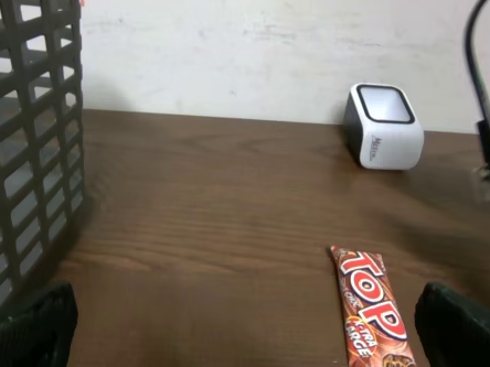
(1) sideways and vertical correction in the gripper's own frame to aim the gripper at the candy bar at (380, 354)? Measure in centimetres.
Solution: Move 9.6 centimetres right and 15.1 centimetres down.
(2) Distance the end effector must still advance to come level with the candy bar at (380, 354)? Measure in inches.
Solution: Looks like 3.9 inches.
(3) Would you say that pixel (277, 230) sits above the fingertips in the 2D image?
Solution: Yes.
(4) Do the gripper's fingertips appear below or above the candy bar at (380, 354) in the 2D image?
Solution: In the 2D image, the gripper's fingertips are above the candy bar at (380, 354).
